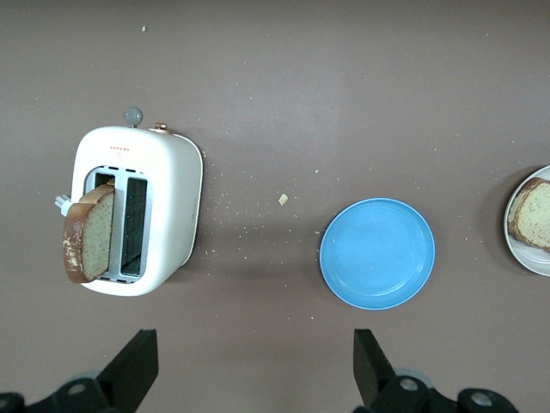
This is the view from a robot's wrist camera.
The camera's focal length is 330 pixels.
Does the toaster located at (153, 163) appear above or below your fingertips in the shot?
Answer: above
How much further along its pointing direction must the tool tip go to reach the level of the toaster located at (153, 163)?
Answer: about 25.8 centimetres
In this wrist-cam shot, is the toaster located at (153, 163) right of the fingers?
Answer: nope
